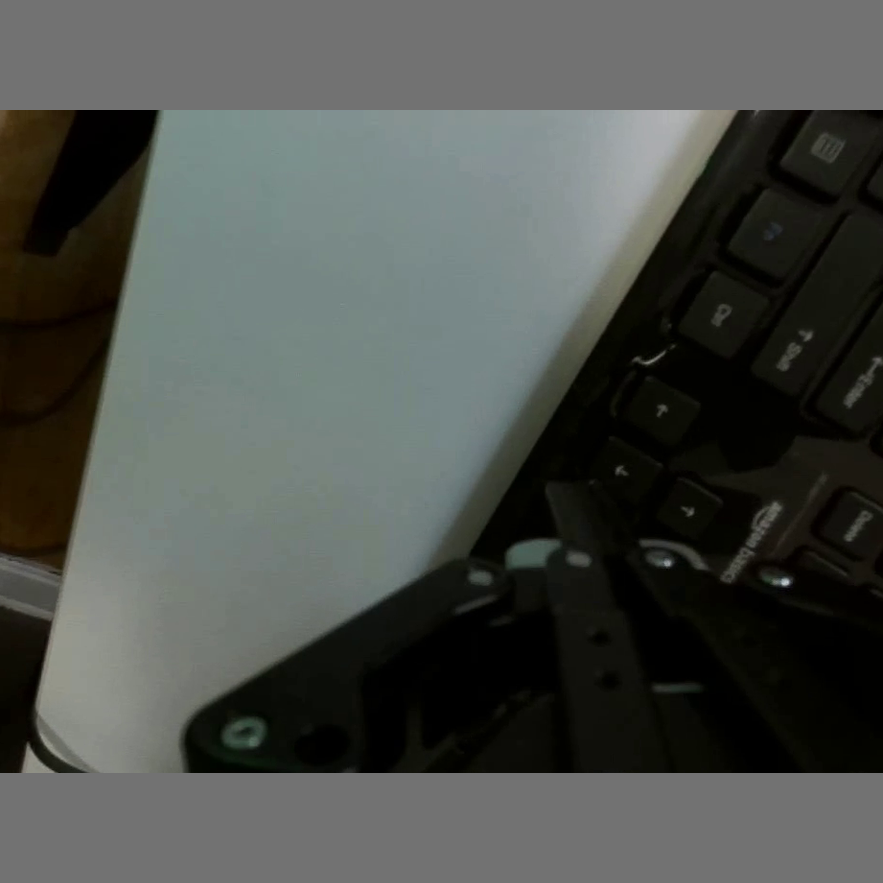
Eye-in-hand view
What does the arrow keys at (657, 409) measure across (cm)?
1.7 centimetres
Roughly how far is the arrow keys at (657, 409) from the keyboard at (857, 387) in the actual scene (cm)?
5.0 centimetres
